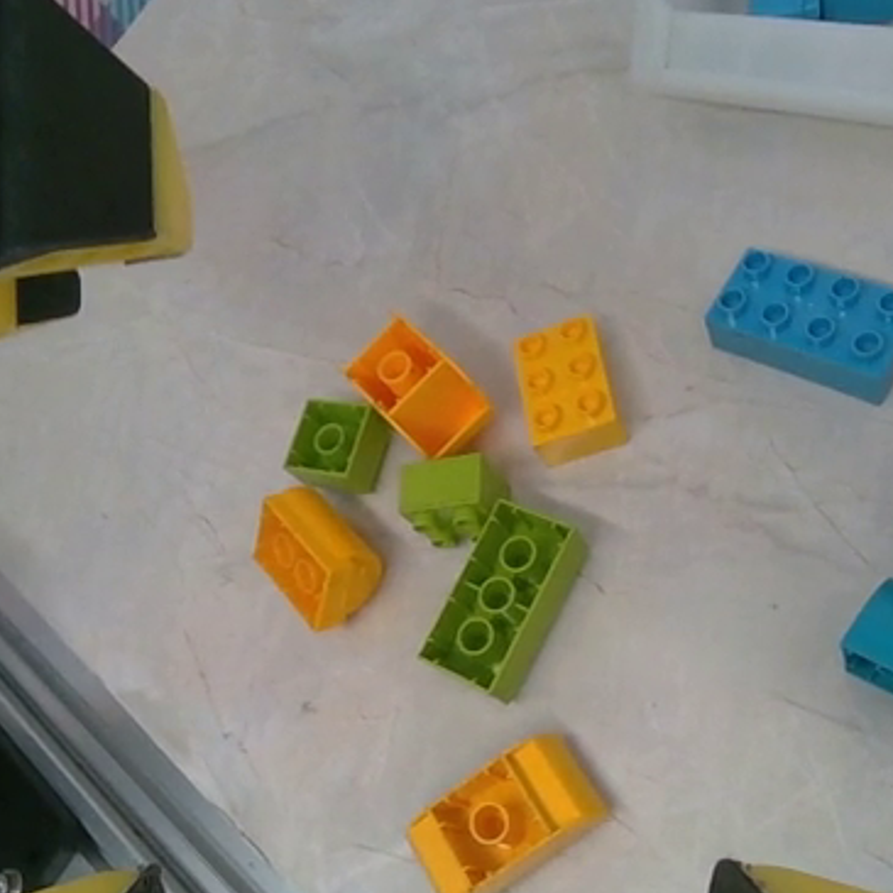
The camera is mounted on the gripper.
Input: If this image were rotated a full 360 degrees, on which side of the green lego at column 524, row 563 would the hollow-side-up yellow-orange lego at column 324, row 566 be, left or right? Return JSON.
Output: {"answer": "left"}
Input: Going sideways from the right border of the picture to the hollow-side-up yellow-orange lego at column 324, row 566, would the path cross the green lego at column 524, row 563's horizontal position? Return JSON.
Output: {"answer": "yes"}
